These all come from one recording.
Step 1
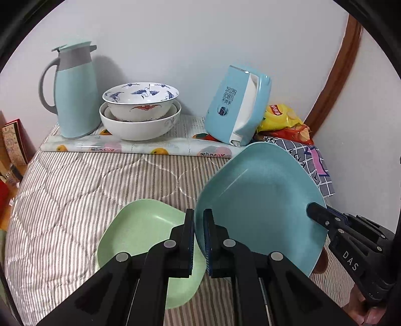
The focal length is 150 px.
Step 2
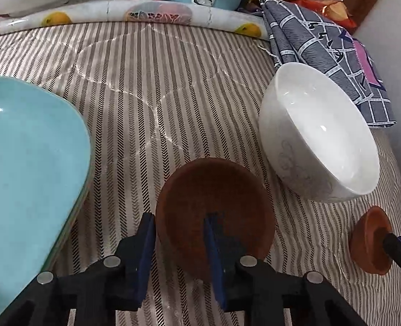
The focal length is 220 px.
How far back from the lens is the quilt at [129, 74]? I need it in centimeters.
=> approx. 18.0 centimeters
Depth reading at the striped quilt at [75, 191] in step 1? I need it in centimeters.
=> approx. 22.1 centimeters
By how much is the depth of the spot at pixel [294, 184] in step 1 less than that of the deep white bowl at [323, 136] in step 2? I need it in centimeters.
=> 3.4 centimeters
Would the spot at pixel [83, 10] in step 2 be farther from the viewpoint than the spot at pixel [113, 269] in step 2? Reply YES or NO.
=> YES
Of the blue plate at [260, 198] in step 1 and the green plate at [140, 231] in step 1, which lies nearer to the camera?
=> the blue plate
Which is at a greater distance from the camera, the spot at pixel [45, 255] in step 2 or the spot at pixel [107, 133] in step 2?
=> the spot at pixel [107, 133] in step 2
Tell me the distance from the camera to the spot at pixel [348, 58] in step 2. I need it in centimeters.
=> approx. 26.8 centimeters
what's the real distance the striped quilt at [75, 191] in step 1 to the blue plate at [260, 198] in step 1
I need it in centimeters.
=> approx. 30.4 centimeters
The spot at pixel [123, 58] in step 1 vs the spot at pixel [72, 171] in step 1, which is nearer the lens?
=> the spot at pixel [72, 171] in step 1
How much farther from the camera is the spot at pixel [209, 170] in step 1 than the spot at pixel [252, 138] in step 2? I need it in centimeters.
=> 14.0 centimeters
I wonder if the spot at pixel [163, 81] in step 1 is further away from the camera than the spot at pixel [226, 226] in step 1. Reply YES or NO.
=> YES
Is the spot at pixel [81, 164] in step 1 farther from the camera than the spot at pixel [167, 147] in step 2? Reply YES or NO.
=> YES
